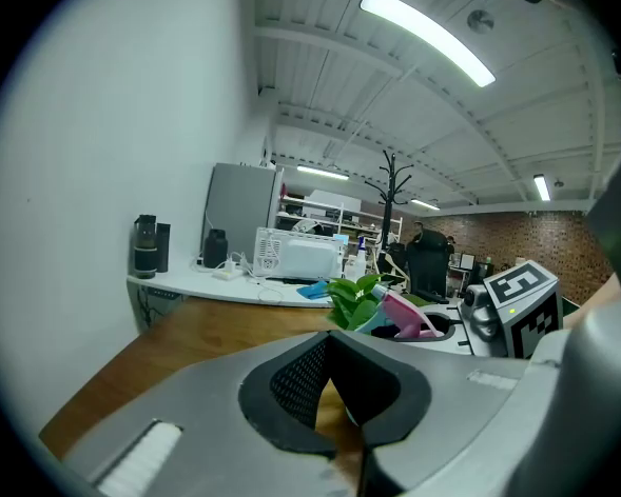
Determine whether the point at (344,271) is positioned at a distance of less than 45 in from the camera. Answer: Yes.
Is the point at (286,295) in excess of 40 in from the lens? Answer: No.
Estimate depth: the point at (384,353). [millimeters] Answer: 68 mm.
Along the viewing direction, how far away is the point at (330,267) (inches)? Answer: 31.5 in.
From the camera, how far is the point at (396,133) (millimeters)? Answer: 1981 mm.
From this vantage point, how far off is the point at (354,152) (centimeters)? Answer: 282.1 cm.
